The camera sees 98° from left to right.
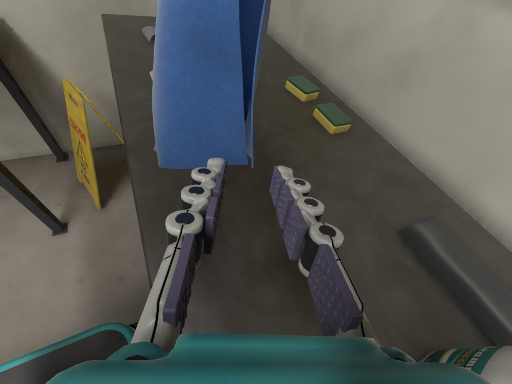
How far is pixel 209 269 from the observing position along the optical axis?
330 mm

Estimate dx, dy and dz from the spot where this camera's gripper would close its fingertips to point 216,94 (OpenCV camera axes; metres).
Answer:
(-0.029, -0.079, 0.036)

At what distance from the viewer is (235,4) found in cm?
13.6

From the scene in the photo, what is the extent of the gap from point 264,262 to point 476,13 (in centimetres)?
61.8

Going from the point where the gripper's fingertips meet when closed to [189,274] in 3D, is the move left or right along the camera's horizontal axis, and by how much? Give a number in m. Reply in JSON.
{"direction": "left", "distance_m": 0.018}

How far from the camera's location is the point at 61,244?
1126mm

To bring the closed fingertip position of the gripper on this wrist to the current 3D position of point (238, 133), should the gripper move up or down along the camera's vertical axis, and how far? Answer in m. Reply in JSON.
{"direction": "up", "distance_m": 0.053}

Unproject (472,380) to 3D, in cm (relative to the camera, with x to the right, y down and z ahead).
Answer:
(4.0, 3.5, 4.1)

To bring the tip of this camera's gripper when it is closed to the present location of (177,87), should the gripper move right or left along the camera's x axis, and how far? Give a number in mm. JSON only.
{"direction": "left", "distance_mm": 60}

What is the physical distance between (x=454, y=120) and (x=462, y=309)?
39.3cm

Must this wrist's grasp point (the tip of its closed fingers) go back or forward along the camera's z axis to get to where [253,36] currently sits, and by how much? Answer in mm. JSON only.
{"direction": "forward", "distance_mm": 52}

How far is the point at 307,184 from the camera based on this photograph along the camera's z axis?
0.460ft

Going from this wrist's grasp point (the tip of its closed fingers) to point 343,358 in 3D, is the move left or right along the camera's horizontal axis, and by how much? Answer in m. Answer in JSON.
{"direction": "right", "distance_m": 0.021}

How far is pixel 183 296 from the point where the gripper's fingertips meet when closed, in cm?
9.2

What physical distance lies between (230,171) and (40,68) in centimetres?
135.1

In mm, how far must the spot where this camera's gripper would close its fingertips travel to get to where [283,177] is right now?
23

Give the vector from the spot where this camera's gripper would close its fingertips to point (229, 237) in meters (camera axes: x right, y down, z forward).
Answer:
(-0.040, 0.077, 0.217)

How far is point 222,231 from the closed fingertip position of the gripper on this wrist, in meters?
0.24

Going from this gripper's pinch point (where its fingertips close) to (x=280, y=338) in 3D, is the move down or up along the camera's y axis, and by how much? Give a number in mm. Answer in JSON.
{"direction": "down", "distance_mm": 34}

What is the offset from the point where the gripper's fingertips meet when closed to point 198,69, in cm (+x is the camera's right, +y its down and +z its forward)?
(-4.0, -9.2, 2.2)
